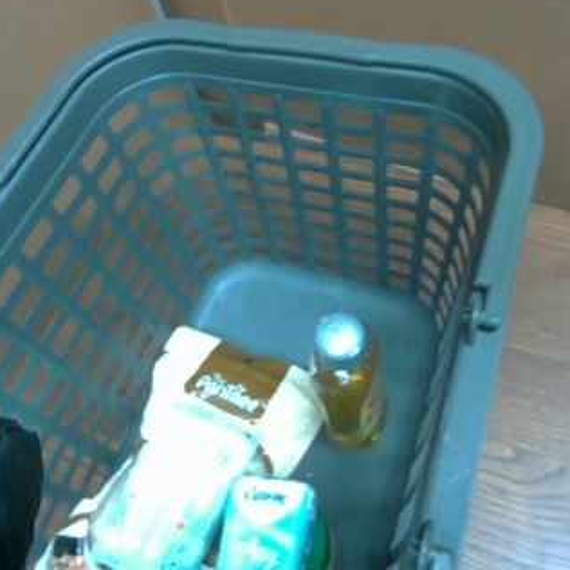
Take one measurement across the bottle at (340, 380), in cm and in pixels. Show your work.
Real size ~ 4.1 cm
Endpoints: (317, 384), (379, 375)
Size in the image = sqrt((379 - 317)**2 + (384 - 375)**2) = 63 px
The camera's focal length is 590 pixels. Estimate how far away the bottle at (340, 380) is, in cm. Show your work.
Depth = focal length * real size / size in the image = 590 * 4.1 / 63 = 38.4 cm
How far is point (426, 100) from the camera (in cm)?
35.5
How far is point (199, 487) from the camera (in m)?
0.419
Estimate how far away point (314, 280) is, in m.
0.558
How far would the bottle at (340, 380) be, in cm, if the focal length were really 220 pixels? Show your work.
Depth = focal length * real size / size in the image = 220 * 4.1 / 63 = 14.3 cm
